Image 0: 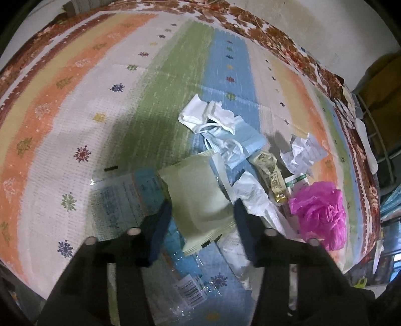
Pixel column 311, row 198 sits 6.6 inches from the camera.
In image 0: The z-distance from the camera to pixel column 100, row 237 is 4.9 inches.
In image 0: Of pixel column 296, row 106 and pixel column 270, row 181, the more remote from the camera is pixel column 296, row 106.
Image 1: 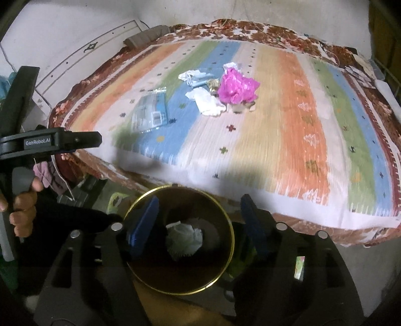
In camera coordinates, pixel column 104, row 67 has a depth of 30.5 inches.
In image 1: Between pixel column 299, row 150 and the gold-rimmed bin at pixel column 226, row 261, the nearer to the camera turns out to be the gold-rimmed bin at pixel column 226, row 261.
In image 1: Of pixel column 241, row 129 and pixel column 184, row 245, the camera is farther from pixel column 184, row 245.
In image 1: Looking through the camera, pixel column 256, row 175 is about 10.4 inches away.
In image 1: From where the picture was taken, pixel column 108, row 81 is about 24.6 inches away.
